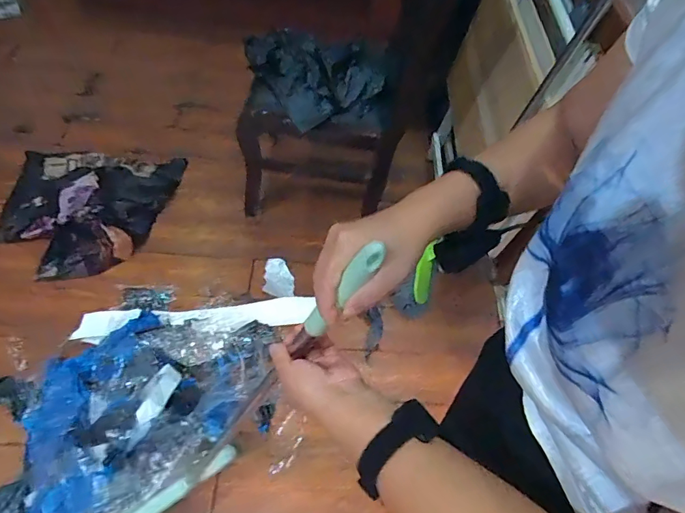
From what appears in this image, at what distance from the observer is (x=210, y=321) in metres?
1.236

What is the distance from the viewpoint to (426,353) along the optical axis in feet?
4.265

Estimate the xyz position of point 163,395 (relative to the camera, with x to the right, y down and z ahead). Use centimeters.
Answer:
(-43.7, 34.0, 106.5)

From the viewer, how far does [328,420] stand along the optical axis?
360mm

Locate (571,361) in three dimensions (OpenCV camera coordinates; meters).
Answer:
(0.127, 0.058, 0.242)

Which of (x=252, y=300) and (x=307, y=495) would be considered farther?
(x=252, y=300)

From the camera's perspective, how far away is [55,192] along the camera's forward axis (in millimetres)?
1376

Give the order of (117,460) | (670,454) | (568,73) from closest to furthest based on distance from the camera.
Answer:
(670,454) → (568,73) → (117,460)

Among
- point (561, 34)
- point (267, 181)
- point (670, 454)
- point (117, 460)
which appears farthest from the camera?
point (267, 181)

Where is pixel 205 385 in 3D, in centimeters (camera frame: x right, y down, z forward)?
(-34.8, 32.7, 110.6)

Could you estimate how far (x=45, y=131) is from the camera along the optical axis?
1588mm

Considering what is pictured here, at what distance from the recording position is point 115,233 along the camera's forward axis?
51.20 inches

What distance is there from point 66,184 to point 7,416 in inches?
27.47

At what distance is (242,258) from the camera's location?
4.664ft

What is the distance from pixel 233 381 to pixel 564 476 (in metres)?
0.884

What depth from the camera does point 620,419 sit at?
0.675ft

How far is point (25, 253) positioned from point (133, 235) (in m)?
0.314

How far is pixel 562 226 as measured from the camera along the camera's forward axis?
28.0cm

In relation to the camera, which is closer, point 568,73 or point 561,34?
point 568,73

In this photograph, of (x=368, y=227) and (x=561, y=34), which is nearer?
(x=368, y=227)

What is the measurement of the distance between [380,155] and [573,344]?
1077 millimetres

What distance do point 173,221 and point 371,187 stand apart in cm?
65.2

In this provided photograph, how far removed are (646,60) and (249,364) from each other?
1.072 meters
